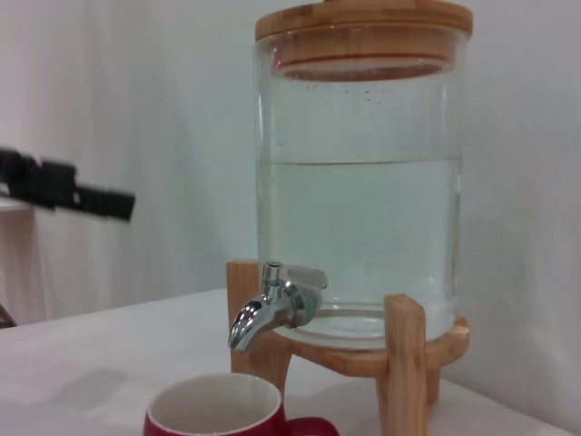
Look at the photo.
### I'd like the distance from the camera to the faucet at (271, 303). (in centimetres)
37.8 centimetres

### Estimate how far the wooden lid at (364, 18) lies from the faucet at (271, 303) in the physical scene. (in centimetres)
19.5 centimetres

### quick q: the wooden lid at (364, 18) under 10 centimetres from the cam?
No

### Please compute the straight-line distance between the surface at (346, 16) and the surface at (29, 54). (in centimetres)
167.3 centimetres

